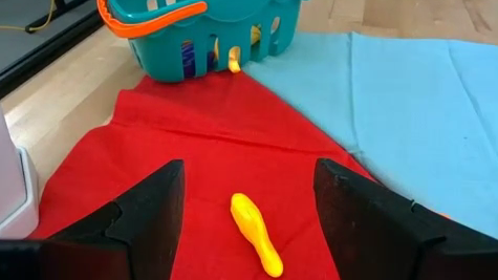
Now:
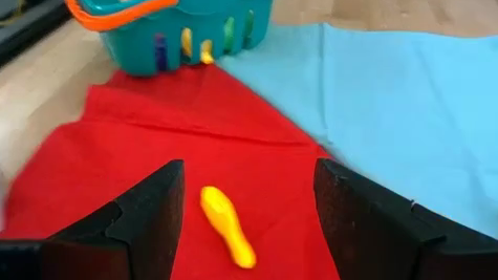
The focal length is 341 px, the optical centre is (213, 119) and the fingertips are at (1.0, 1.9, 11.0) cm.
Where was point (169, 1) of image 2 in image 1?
[197, 9]
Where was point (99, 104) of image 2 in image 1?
[127, 109]
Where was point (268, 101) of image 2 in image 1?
[296, 108]
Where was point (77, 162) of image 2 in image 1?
[106, 165]
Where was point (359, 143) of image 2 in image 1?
[390, 153]
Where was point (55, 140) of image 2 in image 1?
[85, 143]
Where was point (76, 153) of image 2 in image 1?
[105, 157]
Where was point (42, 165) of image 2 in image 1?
[73, 168]
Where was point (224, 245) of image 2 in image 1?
[255, 253]
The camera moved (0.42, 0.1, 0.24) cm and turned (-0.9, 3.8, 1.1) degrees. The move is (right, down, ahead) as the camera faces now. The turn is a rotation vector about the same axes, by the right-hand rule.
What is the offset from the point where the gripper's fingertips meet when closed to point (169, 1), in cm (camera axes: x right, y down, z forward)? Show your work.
Same point in image 1: (197, 9)
Lens distortion: small
Corrected for the turn = (197, 9) rotated by (0.9, -3.8, -1.1) degrees = (172, 3)
Shift in x = 172 - 169 = 3 px, too small to triangulate
Depth by eye ≈ 30.6 cm
Right of the camera = (x - centre x) × depth / focal length = (169 - 213) × 30.6 / 341 = -3.9 cm
Down from the camera = (y - centre y) × depth / focal length = (1 - 119) × 30.6 / 341 = -10.6 cm
Offset = (right, down, depth) - fingertips = (-3.9, -10.6, 30.6) - (1.0, 1.9, 11.0) = (-4.9, -12.5, 19.6) cm
If I closed now, would that point be between the fingertips? no
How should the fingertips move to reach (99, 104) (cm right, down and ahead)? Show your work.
Same point in image 1: (127, 109)
Lens distortion: small
Corrected for the turn = (127, 109) rotated by (0.9, -3.8, -1.1) degrees = (102, 105)
Shift in x = 102 - 99 = 3 px, too small to triangulate
Depth by eye ≈ 32.5 cm
Right of the camera = (x - centre x) × depth / focal length = (99 - 213) × 32.5 / 341 = -10.9 cm
Down from the camera = (y - centre y) × depth / focal length = (104 - 119) × 32.5 / 341 = -1.4 cm
Offset = (right, down, depth) - fingertips = (-10.9, -1.4, 32.5) - (1.0, 1.9, 11.0) = (-11.9, -3.3, 21.5) cm
If I closed now, would that point be between the fingertips? no
